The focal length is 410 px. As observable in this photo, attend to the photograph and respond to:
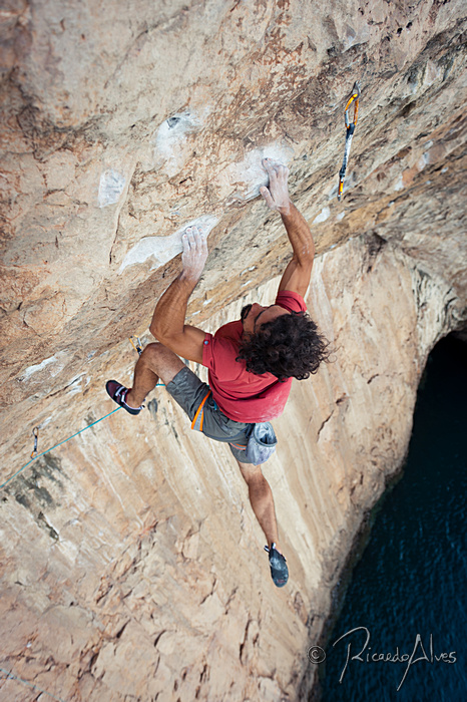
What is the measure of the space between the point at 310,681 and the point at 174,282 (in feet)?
15.8

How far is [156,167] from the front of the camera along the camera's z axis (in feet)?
4.37

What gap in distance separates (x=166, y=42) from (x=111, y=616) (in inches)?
133

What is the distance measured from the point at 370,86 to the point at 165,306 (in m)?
1.28

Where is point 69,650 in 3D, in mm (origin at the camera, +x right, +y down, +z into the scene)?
(-1084, 1979, 2723)

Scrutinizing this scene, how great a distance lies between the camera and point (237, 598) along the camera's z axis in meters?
3.76

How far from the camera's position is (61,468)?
271 cm

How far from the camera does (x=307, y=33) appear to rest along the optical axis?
1344 millimetres

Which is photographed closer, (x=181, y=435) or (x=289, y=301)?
(x=289, y=301)

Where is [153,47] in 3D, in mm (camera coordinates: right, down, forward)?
(-202, -769, 1044)

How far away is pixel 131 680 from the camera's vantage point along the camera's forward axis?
296 centimetres

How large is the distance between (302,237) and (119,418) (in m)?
1.84

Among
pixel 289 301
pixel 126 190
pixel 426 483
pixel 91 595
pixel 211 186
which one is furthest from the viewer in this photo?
pixel 426 483

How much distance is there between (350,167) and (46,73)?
2.11 metres

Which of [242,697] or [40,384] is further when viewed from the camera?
[242,697]

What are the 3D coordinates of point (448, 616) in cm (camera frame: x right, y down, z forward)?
(240, 296, 460)

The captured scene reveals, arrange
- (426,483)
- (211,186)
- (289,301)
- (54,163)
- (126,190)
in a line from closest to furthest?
(54,163) < (126,190) < (211,186) < (289,301) < (426,483)

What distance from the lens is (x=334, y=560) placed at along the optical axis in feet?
16.6

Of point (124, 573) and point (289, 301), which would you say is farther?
point (124, 573)

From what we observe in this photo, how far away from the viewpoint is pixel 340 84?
5.25 ft

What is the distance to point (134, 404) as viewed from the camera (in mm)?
2350

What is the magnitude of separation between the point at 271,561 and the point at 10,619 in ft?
5.37

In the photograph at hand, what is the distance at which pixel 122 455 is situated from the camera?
9.89ft
